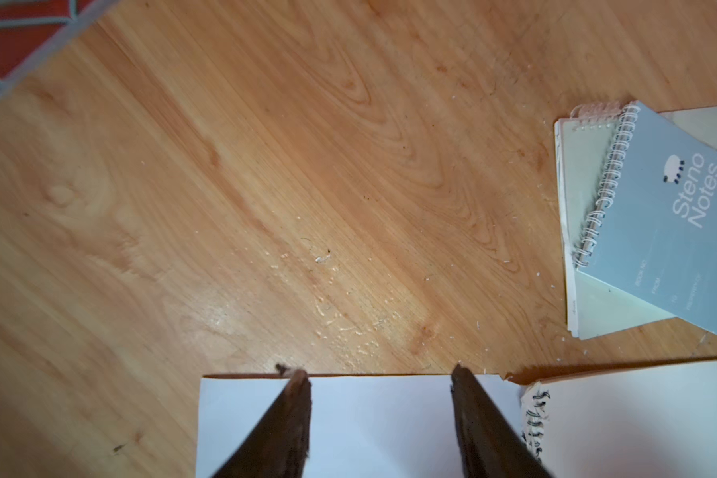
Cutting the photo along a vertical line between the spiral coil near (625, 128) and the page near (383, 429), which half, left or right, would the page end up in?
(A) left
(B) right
A
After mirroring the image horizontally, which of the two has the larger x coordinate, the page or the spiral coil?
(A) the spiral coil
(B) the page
B
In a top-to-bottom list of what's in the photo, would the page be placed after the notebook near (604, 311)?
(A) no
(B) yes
B
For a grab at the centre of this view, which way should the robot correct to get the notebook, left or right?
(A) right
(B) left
A
